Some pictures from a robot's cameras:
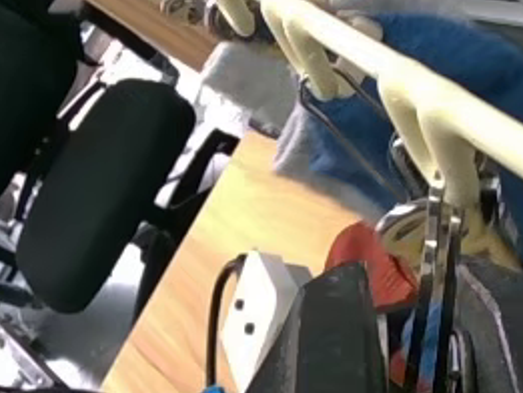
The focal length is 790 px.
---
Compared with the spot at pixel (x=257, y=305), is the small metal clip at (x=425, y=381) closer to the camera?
yep
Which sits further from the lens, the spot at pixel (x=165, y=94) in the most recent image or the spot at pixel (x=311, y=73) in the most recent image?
the spot at pixel (x=165, y=94) in the most recent image
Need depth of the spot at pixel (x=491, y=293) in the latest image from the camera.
82 millimeters
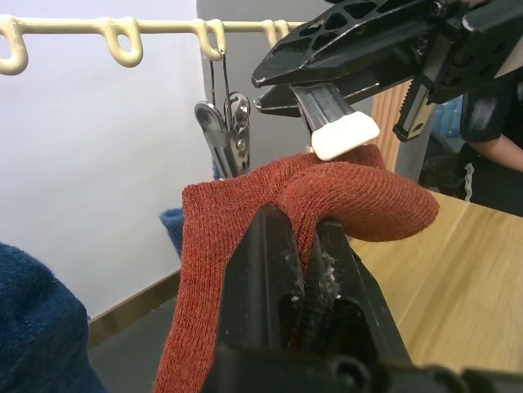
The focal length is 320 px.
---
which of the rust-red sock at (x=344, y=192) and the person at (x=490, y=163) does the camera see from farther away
the person
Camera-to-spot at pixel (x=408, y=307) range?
325 millimeters
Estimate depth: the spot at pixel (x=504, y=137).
828 millimeters
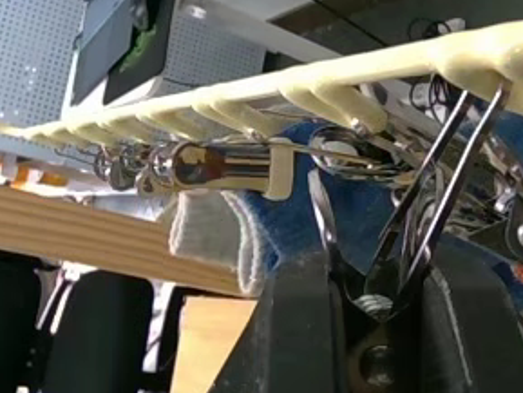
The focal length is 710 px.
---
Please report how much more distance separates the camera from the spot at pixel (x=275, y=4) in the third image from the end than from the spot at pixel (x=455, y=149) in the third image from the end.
37 millimeters
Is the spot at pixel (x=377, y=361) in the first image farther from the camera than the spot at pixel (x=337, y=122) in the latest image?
nope
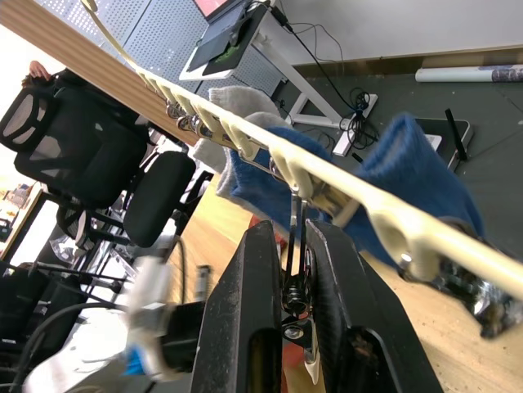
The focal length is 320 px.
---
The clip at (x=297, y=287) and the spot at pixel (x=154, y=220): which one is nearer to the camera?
the clip at (x=297, y=287)
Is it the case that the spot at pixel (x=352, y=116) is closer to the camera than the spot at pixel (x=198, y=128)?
nope
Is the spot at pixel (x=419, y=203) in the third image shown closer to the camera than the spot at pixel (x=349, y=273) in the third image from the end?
nope
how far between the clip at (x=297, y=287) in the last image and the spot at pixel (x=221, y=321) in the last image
30 millimeters
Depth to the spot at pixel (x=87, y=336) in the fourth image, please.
285 millimeters
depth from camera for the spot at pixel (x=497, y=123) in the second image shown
808 millimeters
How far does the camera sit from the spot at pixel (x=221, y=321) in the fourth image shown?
62 millimeters
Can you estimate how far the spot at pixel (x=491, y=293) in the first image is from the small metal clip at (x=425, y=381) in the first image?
13 millimeters
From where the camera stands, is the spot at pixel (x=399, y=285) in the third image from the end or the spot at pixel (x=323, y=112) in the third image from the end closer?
the spot at pixel (x=323, y=112) in the third image from the end
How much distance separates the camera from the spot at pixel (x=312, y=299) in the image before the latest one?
79 millimeters
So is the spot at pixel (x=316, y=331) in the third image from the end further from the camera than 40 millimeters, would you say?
yep
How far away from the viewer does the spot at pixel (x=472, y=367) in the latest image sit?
253 millimeters
